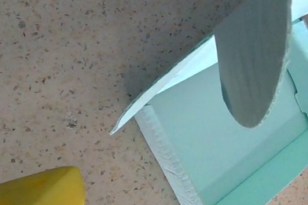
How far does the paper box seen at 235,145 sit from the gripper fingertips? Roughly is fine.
around 0.17 m

